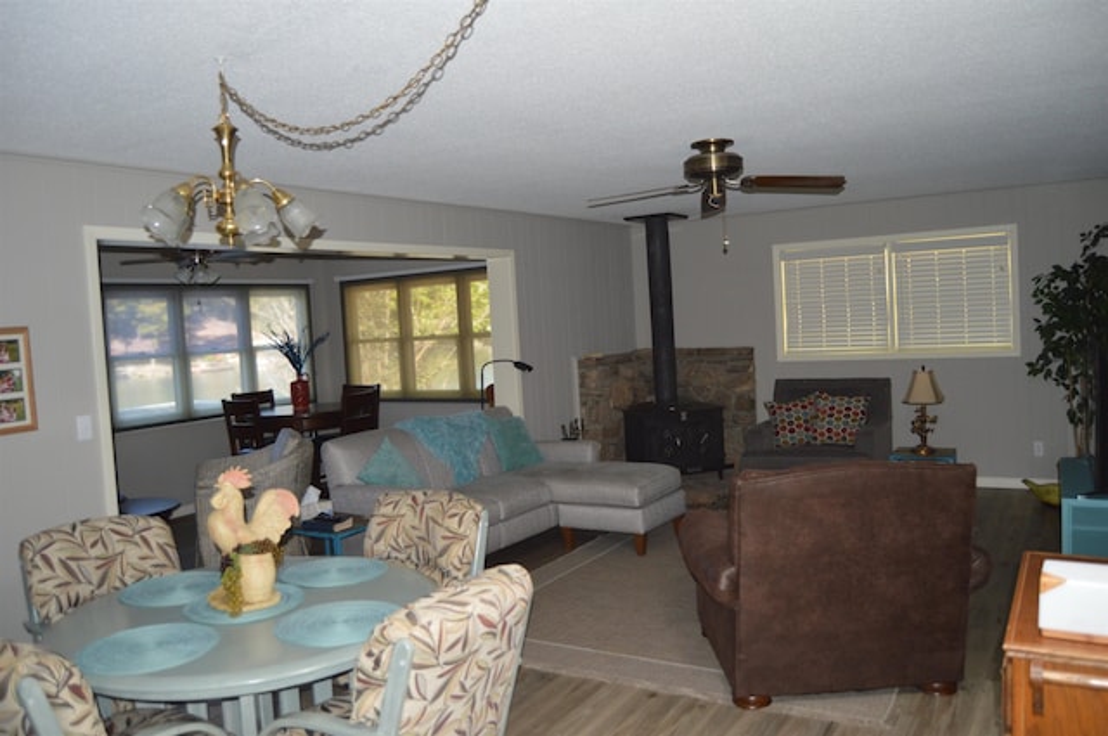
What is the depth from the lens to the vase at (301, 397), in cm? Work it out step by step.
Edge pixels: (298, 375), (301, 414)
Physical size parallel to the image plane: about 34.5 cm
Size in the image = sqrt((301 - 298)^2 + (414 - 375)^2) = 39 px
Focal length: about 900 px
Distance from the camera = focal length * physical size / size in the image = 900 * 34.5 / 39 = 796.2 cm
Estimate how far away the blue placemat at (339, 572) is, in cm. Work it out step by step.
Edge pixels: (278, 573), (387, 568)
Physical size parallel to the image plane: about 37.0 cm
Size in the image = sqrt((387 - 278)^2 + (573 - 568)^2) = 109 px
Distance from the camera = focal length * physical size / size in the image = 900 * 37.0 / 109 = 305.5 cm
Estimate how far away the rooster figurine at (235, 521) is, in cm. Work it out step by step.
Edge pixels: (209, 513), (300, 513)
Physical size parallel to the image plane: about 26.7 cm
Size in the image = 300 - 209 = 91 px
Distance from the camera = focal length * physical size / size in the image = 900 * 26.7 / 91 = 264.1 cm
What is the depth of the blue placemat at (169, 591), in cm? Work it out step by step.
Edge pixels: (119, 599), (219, 581)
Physical size parallel to the image plane: about 33.2 cm
Size in the image = sqrt((219 - 119)^2 + (599 - 581)^2) = 102 px
Distance from the camera = focal length * physical size / size in the image = 900 * 33.2 / 102 = 292.9 cm
